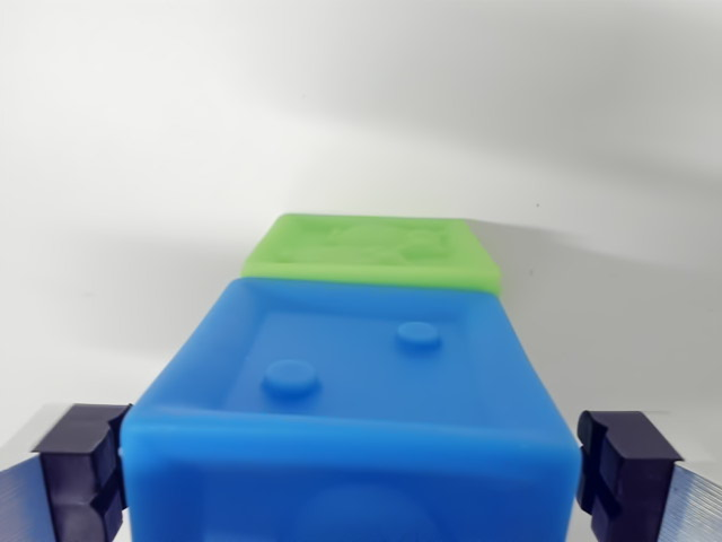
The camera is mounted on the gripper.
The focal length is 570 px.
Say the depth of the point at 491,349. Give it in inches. 3.6 inches.
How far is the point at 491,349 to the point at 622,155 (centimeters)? 9.7 centimeters.
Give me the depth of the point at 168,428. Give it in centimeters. 6.9 centimeters.
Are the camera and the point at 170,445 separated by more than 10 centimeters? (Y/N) N.
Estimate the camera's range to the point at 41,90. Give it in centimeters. 15.6 centimeters.
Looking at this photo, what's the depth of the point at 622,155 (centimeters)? 15.9 centimeters.
